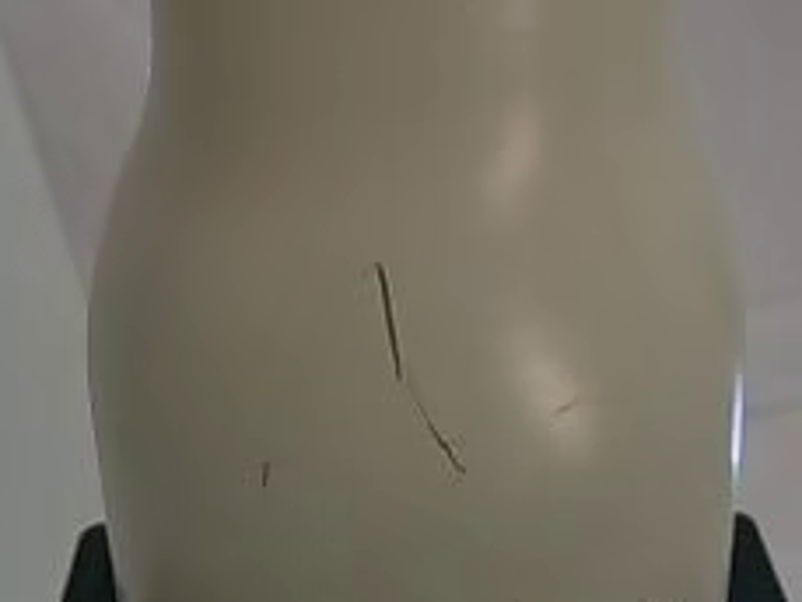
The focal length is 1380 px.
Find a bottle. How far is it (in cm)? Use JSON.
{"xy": [418, 323], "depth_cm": 12.1}
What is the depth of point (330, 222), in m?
0.12
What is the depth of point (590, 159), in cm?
12.3
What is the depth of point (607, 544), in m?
0.13
